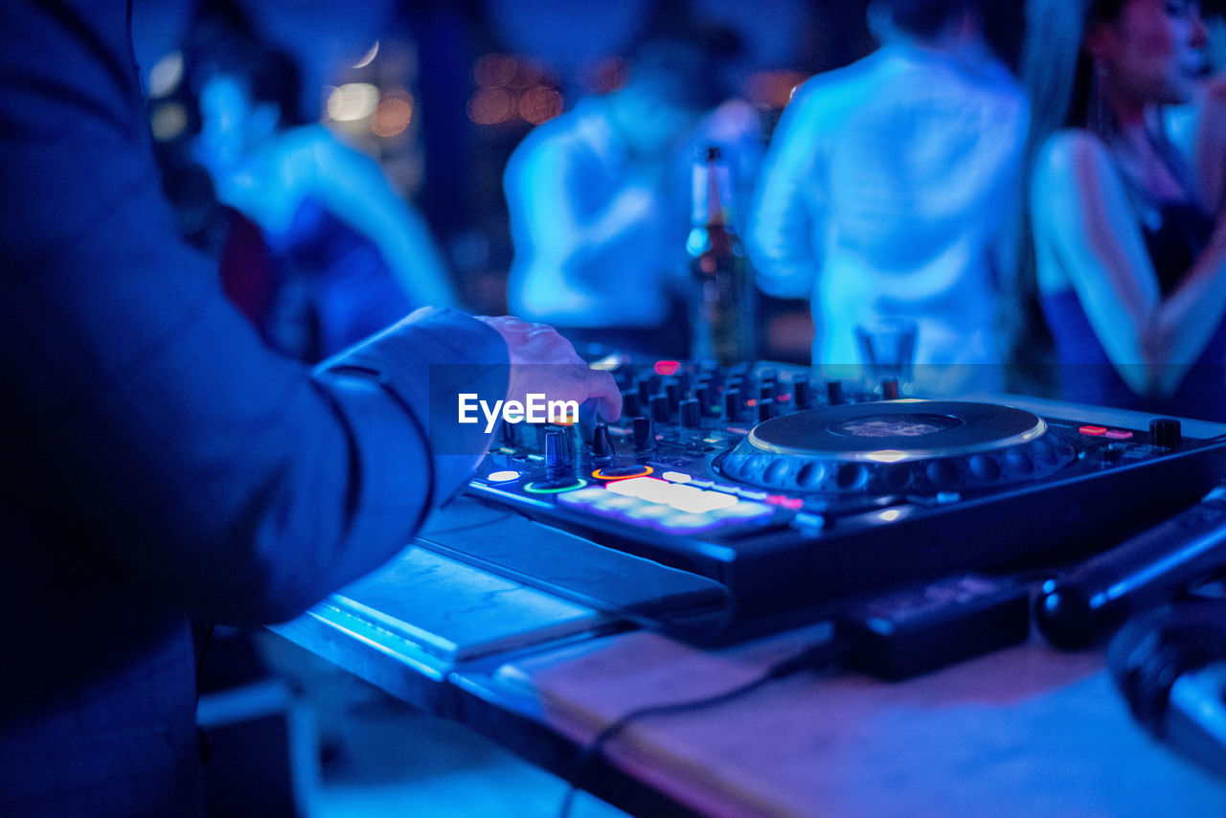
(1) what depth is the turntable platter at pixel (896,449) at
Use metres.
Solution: The turntable platter at pixel (896,449) appears at a camera distance of 0.889m.
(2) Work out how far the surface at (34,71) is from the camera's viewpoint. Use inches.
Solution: In camera coordinates, the surface at (34,71) has a depth of 28.7in.
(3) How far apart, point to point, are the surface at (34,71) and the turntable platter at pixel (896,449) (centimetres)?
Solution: distance from the surface at (34,71) to the turntable platter at pixel (896,449) is roughly 49.5cm
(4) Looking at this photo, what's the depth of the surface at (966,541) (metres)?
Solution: From the viewpoint of this photo, the surface at (966,541) is 0.862m away.
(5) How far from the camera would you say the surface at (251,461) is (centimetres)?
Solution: The estimated depth of the surface at (251,461) from the camera is 74.2cm.
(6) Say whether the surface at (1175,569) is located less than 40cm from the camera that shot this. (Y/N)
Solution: N
